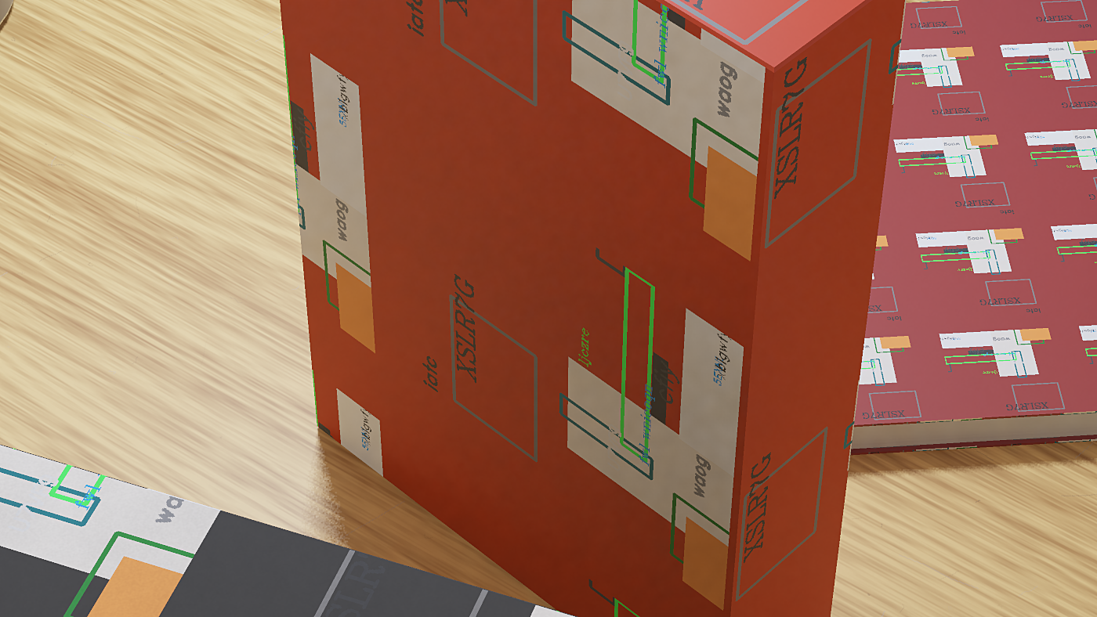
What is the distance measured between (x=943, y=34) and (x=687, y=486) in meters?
0.340

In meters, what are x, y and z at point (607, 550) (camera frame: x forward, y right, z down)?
(0.893, 0.019, 0.076)

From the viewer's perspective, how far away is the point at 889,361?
39.23 inches

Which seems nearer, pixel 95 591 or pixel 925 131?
pixel 95 591

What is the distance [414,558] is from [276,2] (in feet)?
0.961

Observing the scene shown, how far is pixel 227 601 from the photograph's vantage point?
694 mm

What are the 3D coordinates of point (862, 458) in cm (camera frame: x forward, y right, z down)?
(98.7, 10.9, 5.2)

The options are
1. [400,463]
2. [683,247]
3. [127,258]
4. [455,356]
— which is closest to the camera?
[683,247]

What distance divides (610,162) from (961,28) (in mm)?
381

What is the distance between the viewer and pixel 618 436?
850 mm

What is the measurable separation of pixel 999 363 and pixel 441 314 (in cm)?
22.1

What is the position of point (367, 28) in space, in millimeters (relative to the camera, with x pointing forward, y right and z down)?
(825, -52, -81)

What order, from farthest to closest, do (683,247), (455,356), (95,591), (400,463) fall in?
(400,463)
(455,356)
(683,247)
(95,591)

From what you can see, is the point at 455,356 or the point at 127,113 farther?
the point at 127,113

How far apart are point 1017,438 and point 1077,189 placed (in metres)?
0.115

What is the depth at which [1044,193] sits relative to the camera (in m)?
1.054

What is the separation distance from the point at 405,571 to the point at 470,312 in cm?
18.4

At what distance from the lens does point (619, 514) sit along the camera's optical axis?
34.45 inches

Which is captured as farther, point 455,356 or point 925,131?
point 925,131

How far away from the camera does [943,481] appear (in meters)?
0.980

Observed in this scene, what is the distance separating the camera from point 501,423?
898mm

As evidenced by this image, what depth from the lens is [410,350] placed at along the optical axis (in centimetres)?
91.4

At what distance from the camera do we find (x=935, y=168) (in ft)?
3.488
